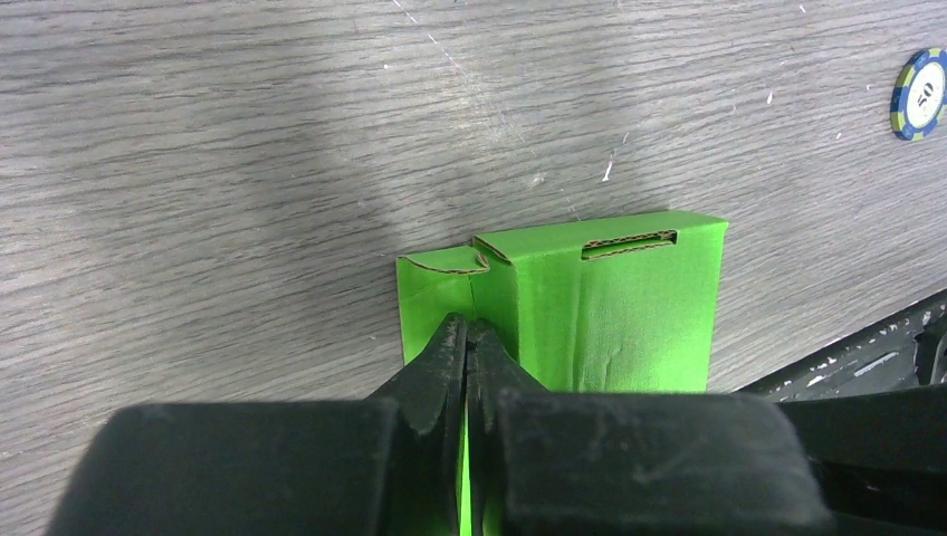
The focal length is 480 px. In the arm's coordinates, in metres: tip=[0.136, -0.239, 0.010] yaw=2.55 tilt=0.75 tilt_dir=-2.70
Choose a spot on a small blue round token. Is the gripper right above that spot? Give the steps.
Small blue round token: pixel (921, 80)
Spot straight below the gripper: (459, 324)
Offset right in the image ≈ 0.220 m
Offset up in the image ≈ 0.084 m
Image right, in the arm's axes = (cos(yaw), sin(yaw)) = (cos(2.55), sin(2.55)) = (-0.830, 0.558)
Image up, in the arm's axes = (-sin(yaw), cos(yaw)) = (-0.558, -0.830)
Move = offset right × image right + offset up × image up = 0.220 × (-0.830, 0.558) + 0.084 × (-0.558, -0.830) = (-0.229, 0.053) m
Goal = tip + move = (0.136, -0.239) + (-0.229, 0.053) = (-0.093, -0.186) m
Length of the move = √((-0.229)² + 0.053²) = 0.235 m
Lined up (within 0.02 m)? 0.235 ≥ 0.02, so no
